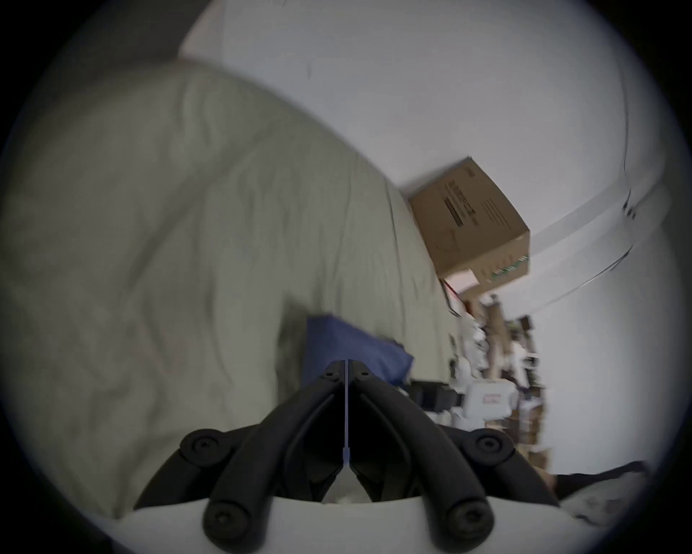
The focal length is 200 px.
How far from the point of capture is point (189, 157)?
0.216 metres

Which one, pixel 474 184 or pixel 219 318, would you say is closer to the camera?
pixel 219 318

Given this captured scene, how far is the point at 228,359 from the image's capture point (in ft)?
0.546

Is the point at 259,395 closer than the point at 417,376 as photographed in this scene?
Yes

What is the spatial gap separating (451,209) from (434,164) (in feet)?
1.000

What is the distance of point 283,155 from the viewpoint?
15.69 inches

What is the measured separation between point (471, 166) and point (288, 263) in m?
1.200

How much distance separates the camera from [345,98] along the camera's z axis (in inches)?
26.69

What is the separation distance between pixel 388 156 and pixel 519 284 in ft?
6.095

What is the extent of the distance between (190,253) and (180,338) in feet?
0.304

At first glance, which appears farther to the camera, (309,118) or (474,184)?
(474,184)

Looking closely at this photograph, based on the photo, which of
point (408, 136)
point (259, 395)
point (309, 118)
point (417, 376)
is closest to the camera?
point (259, 395)

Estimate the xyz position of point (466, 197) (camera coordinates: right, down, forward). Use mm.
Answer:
(633, -421, 906)

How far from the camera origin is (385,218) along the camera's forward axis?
26.25 inches

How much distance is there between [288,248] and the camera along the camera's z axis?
28.9 cm

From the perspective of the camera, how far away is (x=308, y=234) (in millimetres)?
337

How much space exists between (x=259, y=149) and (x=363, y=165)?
0.601m

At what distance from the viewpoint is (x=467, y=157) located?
37.24 inches

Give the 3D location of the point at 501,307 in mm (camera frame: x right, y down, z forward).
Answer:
(1487, 281, 1598)

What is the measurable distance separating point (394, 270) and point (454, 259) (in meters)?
0.523

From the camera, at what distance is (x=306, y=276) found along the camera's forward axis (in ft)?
0.954

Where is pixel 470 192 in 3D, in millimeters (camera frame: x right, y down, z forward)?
(655, -455, 898)

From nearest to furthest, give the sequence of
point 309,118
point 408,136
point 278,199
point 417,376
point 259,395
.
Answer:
point 259,395
point 278,199
point 417,376
point 309,118
point 408,136
